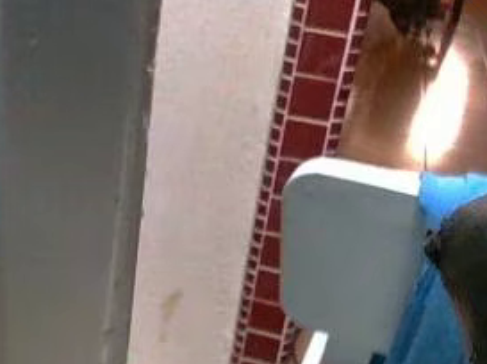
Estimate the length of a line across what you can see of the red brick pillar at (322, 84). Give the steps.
Physical span: about 7.6 cm
Opposite edges: (280, 77), (350, 90)
Span in pixels = sqrt((350 - 280)^2 + (90 - 77)^2) = 71 px
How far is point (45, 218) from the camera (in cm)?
9.4
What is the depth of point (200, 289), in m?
0.961
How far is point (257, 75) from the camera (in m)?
0.811
